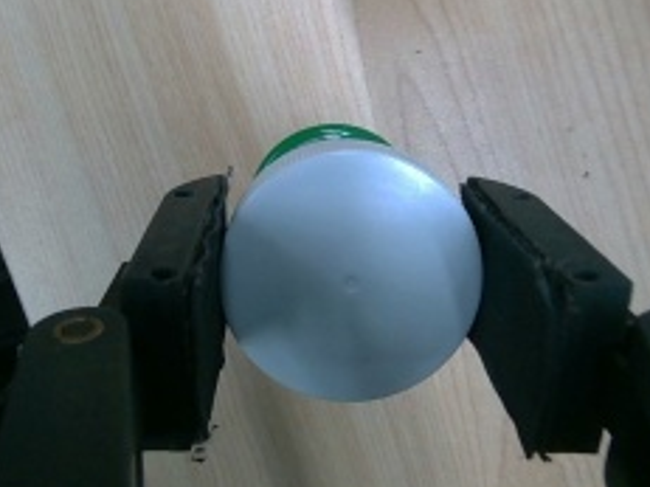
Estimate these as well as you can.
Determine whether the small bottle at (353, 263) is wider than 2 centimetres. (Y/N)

Y

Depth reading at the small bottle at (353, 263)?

Close to 8.7 centimetres.

